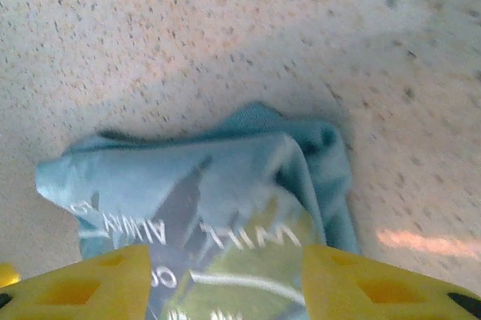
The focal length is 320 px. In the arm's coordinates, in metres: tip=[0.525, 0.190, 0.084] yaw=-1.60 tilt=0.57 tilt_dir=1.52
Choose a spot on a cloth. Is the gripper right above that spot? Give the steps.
Cloth: pixel (225, 202)
Going straight down, the gripper lands at: (271, 203)
Gap right in the picture ≈ -0.018 m
Gap up in the picture ≈ -0.005 m
Picture right, in the arm's axes = (cos(yaw), sin(yaw)) = (cos(-1.60), sin(-1.60)) = (-0.029, -1.000)
Picture up, in the arm's axes = (-sin(yaw), cos(yaw)) = (1.000, -0.029)
Move = gap right × picture right + gap up × picture up = -0.018 × (-0.029, -1.000) + (-0.005) × (1.000, -0.029) = (-0.004, 0.018) m
Target = tip + move = (0.525, 0.190) + (-0.004, 0.018) = (0.521, 0.208) m
Distance to move = √((-0.004)² + 0.018²) = 0.018 m
Lined up (within 0.02 m)? 0.018 < 0.02, so yes
